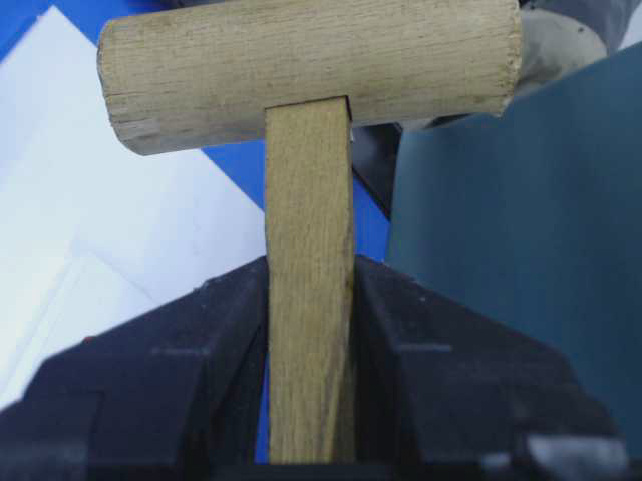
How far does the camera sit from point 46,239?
343 mm

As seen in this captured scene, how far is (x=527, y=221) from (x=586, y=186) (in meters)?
0.050

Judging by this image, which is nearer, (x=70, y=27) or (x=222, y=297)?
(x=222, y=297)

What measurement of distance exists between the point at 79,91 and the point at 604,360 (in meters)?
0.360

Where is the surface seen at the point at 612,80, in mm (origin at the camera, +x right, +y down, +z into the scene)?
(242, -139, 532)

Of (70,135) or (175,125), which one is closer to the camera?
(175,125)

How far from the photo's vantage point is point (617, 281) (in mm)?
421

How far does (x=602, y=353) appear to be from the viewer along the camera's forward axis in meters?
0.398

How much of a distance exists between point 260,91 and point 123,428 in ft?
0.341

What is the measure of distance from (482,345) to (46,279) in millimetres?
295

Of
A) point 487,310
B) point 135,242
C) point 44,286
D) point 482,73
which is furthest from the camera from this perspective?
point 487,310

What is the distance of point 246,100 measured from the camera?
0.156m

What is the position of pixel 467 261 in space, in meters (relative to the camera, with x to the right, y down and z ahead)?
(0.123, 0.009, 0.530)

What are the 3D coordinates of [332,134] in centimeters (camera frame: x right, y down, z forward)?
(0.4, -2.7, 15.2)

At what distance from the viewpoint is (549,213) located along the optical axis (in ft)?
1.627

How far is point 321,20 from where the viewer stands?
0.153m

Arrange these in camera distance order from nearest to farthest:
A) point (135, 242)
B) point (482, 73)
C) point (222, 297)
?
point (222, 297) < point (482, 73) < point (135, 242)

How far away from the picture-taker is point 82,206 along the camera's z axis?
0.371 m

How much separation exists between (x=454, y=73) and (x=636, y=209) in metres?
0.347

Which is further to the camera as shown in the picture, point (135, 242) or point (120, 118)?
point (135, 242)

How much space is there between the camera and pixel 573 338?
421 mm

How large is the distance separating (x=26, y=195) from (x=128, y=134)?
0.211 metres

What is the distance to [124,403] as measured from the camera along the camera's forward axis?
0.073 meters
